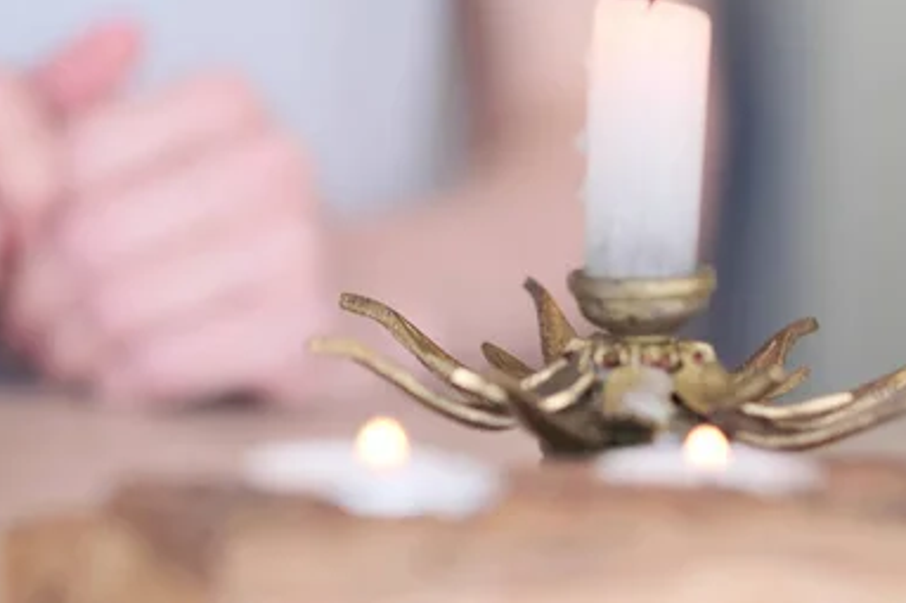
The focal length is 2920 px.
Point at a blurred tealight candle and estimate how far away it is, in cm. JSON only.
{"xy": [377, 474], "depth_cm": 46.2}
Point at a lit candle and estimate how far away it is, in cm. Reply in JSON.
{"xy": [646, 107], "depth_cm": 50.2}
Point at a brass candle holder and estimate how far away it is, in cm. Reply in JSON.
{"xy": [637, 377], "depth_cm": 49.3}
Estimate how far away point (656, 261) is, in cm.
50.3
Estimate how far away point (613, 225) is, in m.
0.504
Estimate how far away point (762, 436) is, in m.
0.500
